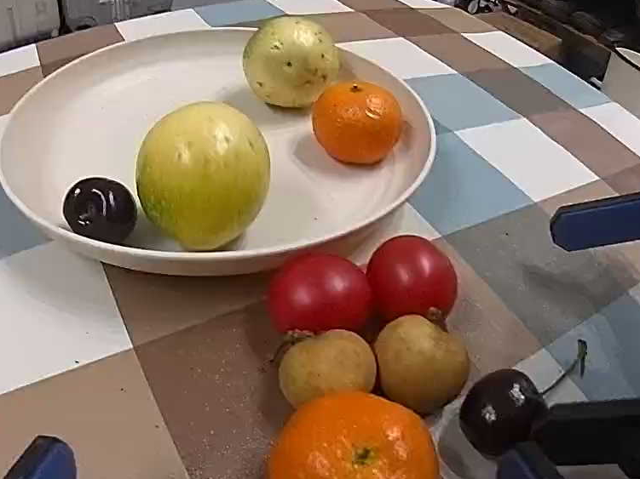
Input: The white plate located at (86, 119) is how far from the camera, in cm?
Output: 29.7 cm.
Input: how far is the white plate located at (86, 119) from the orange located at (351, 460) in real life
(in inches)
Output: 10.4 in.
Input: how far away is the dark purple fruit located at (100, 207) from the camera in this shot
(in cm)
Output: 20.9 cm.
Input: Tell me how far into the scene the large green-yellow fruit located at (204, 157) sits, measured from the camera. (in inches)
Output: 7.6 in.
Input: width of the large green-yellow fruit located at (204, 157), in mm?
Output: 55 mm.
